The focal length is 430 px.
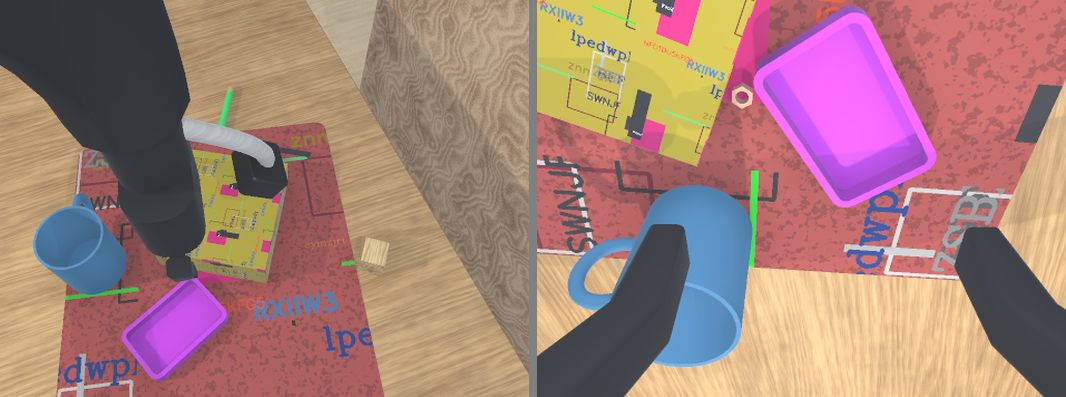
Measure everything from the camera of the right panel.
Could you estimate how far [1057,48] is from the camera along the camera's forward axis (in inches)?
10.38

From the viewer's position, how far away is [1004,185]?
12.62 inches

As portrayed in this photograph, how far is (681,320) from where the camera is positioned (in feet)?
1.024

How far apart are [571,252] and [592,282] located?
0.120 ft

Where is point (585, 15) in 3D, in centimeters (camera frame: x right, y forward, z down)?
(-10.2, 20.0, -8.6)

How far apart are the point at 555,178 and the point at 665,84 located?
147mm

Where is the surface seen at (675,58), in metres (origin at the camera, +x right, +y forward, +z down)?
(-0.063, 0.213, -0.070)

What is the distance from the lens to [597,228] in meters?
0.336

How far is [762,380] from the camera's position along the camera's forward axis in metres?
0.461

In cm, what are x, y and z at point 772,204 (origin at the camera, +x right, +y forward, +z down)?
(-2.2, 32.6, 0.4)

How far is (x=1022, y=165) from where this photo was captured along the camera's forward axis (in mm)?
311

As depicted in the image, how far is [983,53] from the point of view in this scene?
26.4 cm

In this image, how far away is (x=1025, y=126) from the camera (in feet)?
0.962

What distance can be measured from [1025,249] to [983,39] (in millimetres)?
183

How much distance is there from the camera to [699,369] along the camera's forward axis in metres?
0.448
